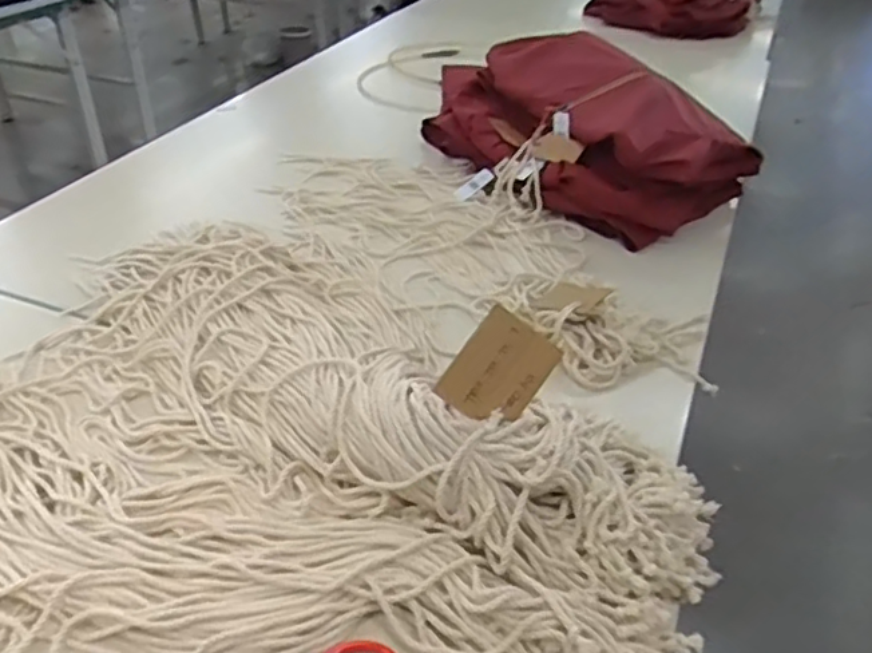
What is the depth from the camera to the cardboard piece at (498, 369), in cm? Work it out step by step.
Edge pixels: (530, 324), (464, 414)
Physical size across the view: about 11.5 cm
Apparent size = sqrt((530 - 464)^2 + (414 - 324)^2) = 112 px
Focal length: about 770 px
Distance = focal length * physical size / apparent size = 770 * 11.5 / 112 = 79.1 cm
